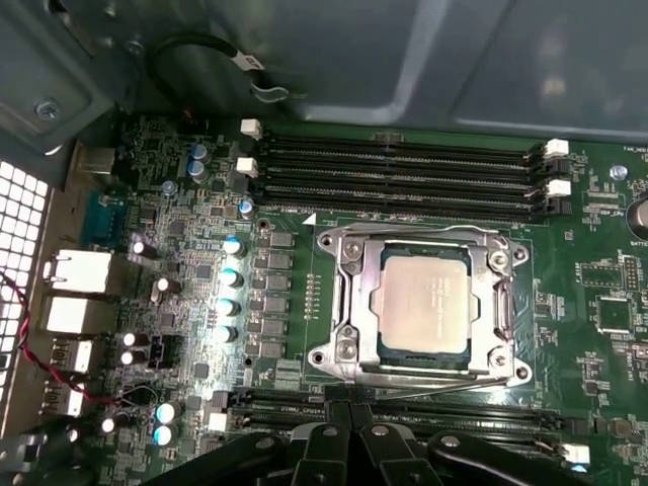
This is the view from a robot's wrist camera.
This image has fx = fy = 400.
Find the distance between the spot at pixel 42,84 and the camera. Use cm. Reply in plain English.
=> The depth of the spot at pixel 42,84 is 13.1 centimeters.
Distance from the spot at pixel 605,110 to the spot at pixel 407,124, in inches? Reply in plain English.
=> A string stretched from the spot at pixel 407,124 to the spot at pixel 605,110 would measure 3.6 inches.
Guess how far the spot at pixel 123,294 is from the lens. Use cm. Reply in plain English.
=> The range from the camera to the spot at pixel 123,294 is 18.4 centimeters.
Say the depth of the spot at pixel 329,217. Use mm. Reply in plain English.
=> The depth of the spot at pixel 329,217 is 200 millimeters.
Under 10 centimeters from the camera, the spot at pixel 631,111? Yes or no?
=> no
